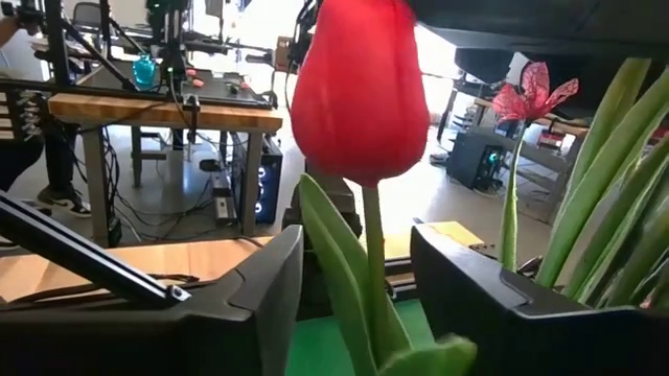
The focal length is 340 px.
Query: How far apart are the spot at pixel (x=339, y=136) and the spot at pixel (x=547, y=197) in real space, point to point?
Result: 3.66 m
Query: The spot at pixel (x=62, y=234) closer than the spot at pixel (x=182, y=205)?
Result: yes
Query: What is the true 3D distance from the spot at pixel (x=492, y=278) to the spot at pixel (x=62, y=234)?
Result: 0.32 m
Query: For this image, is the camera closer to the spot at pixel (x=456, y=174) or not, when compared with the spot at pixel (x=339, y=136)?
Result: no
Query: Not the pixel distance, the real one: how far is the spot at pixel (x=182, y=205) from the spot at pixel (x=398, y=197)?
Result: 1.91 m
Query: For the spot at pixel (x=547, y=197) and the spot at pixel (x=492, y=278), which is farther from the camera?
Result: the spot at pixel (x=547, y=197)
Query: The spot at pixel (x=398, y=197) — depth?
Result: 3.16 m
